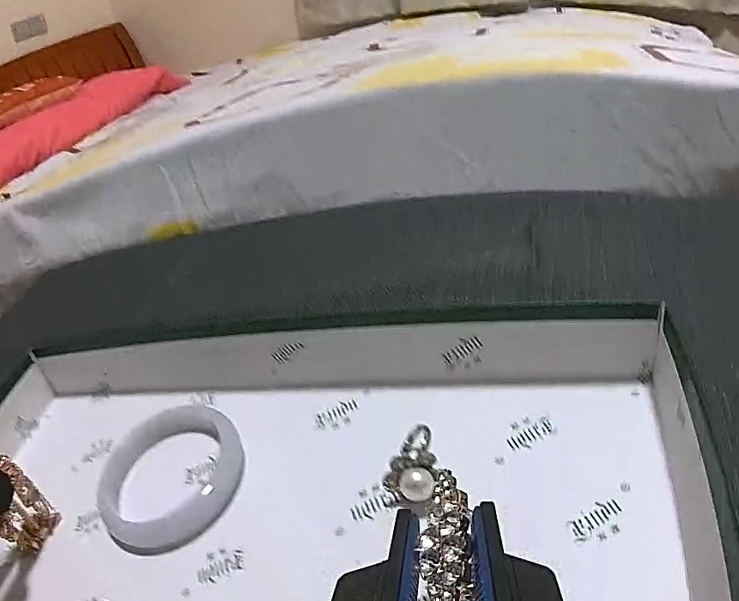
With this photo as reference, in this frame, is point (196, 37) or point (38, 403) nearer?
point (38, 403)

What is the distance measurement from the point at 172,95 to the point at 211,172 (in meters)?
1.047

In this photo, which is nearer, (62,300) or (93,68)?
(62,300)

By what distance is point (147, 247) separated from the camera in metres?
0.512

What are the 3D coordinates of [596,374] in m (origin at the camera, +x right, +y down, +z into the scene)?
(0.086, 0.027, 0.185)

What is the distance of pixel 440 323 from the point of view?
7.69 inches

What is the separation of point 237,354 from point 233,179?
314 mm

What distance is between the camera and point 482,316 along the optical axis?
19.0 cm

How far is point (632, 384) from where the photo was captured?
181mm

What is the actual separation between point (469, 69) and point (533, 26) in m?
0.658

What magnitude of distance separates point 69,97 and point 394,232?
4.616ft

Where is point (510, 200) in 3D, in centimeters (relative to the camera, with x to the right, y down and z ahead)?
(10.3, -7.8, 38.4)

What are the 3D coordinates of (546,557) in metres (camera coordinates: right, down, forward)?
(0.051, 0.074, 0.134)

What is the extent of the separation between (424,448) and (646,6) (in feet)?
5.666

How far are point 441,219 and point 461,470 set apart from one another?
24.0 cm

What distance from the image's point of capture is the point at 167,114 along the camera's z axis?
2.904ft

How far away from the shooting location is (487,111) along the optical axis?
0.396 metres

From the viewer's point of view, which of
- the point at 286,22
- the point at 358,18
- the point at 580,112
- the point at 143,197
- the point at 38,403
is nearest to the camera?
the point at 38,403

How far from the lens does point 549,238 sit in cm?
32.1

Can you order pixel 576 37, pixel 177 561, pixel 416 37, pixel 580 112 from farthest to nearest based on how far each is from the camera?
pixel 416 37
pixel 576 37
pixel 580 112
pixel 177 561

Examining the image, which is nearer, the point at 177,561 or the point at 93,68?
the point at 177,561

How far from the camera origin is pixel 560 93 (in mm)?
371

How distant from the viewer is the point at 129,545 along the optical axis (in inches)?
6.86
